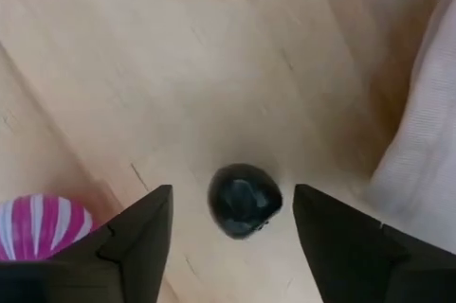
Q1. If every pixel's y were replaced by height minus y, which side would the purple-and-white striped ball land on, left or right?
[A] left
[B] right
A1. A

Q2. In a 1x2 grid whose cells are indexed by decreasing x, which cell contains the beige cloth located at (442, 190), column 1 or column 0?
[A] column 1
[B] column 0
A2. B

